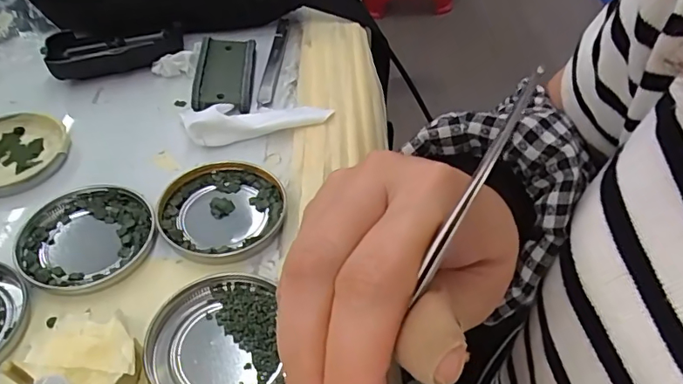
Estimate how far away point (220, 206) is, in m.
0.315
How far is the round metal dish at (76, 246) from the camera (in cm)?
30.7
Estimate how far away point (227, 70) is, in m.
0.397
